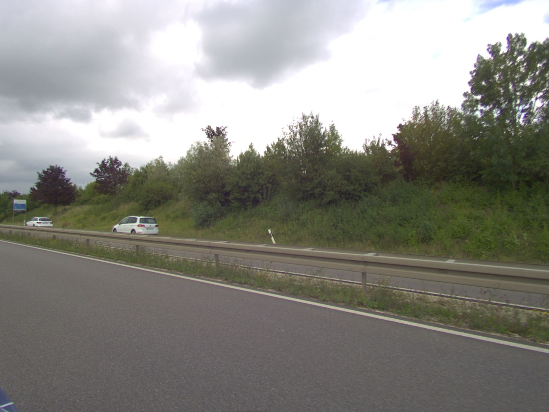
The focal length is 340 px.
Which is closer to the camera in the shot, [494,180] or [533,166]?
[533,166]

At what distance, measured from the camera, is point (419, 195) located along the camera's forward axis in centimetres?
2281

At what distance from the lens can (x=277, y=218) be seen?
26871 millimetres

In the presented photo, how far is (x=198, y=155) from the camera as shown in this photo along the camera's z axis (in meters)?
32.1

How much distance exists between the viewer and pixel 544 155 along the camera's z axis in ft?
58.9

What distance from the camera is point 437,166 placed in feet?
77.6

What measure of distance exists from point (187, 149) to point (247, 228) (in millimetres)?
11127

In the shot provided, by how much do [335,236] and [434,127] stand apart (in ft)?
32.9

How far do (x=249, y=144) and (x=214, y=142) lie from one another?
11.3 feet

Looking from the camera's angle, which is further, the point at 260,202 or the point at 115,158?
the point at 115,158

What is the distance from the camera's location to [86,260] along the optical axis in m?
10.7

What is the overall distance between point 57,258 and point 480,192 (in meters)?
21.6

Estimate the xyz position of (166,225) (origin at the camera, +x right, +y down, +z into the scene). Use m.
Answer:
(-7.28, 1.27, 22.62)

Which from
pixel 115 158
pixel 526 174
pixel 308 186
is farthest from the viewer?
pixel 115 158

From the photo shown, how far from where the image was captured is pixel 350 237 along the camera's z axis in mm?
21071

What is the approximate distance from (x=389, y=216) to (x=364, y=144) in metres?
18.1

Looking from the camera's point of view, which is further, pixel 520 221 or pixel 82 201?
pixel 82 201

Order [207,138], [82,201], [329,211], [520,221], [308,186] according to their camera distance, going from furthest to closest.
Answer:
[82,201], [207,138], [308,186], [329,211], [520,221]

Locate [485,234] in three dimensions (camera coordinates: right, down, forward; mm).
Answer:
(9874, 1308, 16842)

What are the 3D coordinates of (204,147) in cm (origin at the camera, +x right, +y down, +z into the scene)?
(-664, -538, 3208)

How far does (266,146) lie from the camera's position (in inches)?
1623

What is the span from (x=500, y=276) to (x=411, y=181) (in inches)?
832

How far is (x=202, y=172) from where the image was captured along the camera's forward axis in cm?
3113
